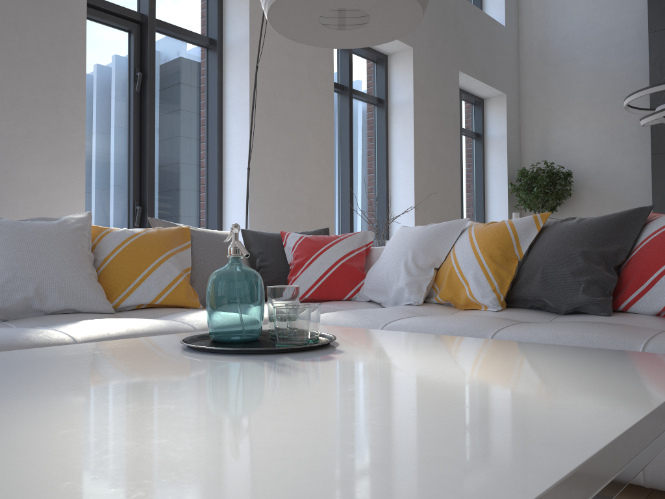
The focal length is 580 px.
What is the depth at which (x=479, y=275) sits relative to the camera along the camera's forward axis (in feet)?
7.76

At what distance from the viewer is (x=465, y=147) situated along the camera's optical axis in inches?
317

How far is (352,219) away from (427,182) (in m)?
1.06

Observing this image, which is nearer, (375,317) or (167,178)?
(375,317)

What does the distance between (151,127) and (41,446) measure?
159 inches

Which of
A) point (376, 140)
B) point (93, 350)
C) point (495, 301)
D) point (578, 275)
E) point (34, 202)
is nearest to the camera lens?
point (93, 350)

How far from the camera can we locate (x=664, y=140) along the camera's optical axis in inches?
267

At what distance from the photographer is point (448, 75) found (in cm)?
682

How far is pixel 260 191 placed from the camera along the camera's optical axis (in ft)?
15.0

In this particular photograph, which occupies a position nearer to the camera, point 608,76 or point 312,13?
point 312,13

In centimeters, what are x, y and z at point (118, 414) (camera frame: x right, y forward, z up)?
(-24, 65, -18)

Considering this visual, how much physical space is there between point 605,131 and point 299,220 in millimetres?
4839

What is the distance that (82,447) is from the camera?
52 cm

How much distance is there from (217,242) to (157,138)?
74.7 inches

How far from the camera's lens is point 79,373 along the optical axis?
35.3 inches

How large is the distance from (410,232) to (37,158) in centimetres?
220

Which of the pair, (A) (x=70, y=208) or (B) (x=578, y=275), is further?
(A) (x=70, y=208)

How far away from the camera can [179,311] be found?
2362 millimetres

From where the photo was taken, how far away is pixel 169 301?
2.46 metres

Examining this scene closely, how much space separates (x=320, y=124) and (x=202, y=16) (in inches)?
51.9

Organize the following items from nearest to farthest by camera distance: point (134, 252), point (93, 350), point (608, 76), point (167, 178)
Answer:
point (93, 350) → point (134, 252) → point (167, 178) → point (608, 76)

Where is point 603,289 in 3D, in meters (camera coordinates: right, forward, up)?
(0.97, 2.07, -0.14)

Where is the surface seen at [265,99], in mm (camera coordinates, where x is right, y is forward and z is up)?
(-542, 4646, 1213)
